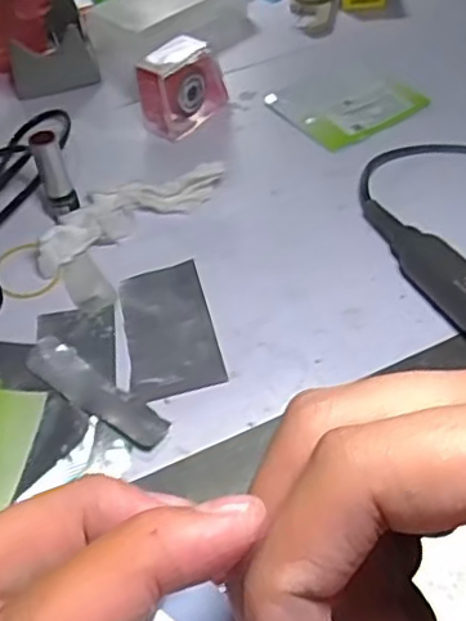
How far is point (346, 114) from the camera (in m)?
0.523
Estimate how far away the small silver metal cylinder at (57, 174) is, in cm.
44.0
